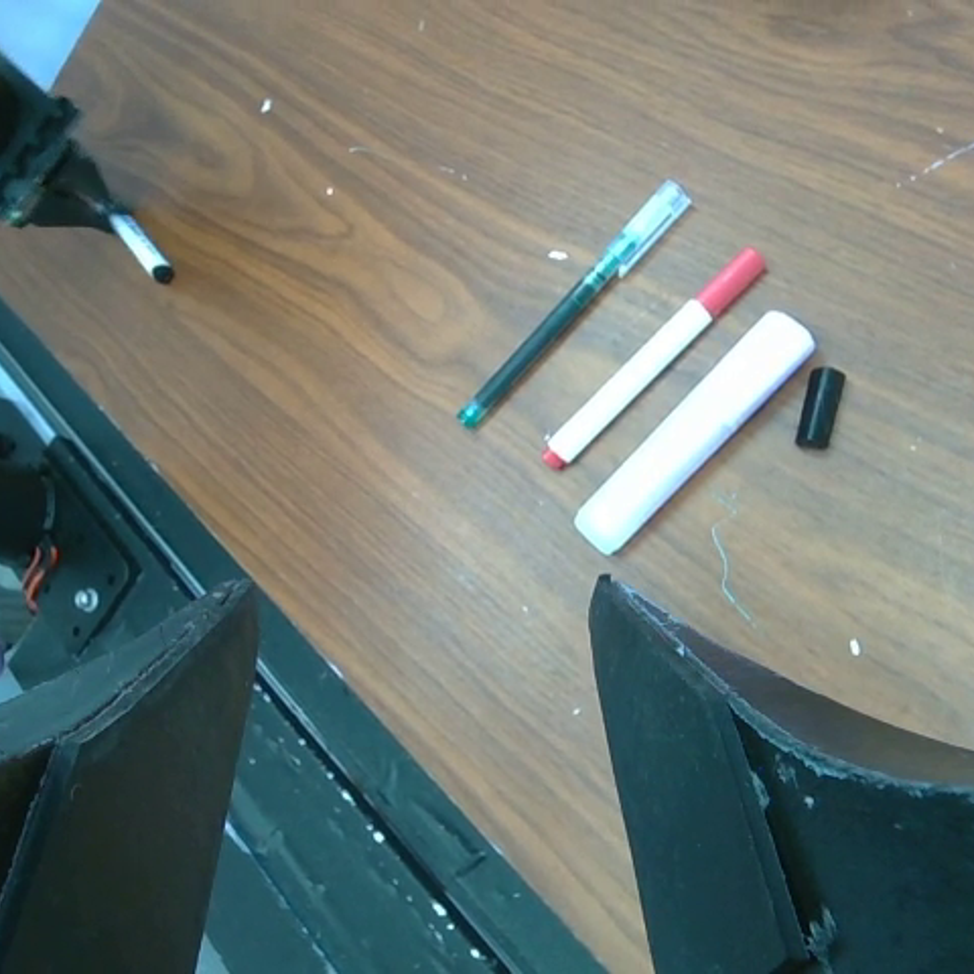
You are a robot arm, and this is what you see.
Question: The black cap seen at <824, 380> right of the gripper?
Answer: yep

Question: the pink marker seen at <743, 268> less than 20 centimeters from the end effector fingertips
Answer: nope

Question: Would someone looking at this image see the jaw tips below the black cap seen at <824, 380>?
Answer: yep

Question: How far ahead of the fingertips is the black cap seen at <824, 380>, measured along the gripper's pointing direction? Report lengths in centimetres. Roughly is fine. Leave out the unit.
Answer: 15

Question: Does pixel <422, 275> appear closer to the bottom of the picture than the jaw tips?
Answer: nope

